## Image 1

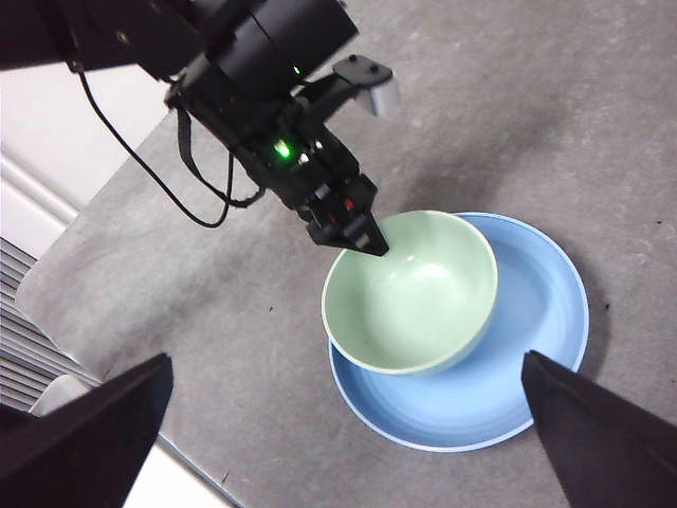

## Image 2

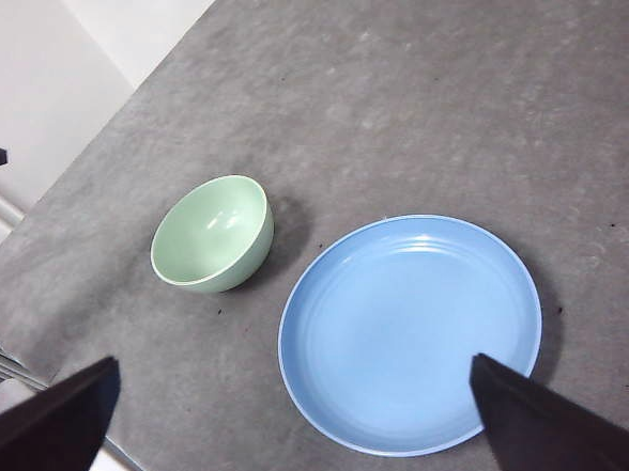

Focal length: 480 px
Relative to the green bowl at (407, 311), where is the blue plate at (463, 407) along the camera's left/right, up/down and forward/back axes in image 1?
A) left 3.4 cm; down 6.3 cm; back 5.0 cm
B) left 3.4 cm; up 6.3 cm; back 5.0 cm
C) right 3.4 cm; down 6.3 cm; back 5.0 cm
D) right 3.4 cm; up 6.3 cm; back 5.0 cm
C
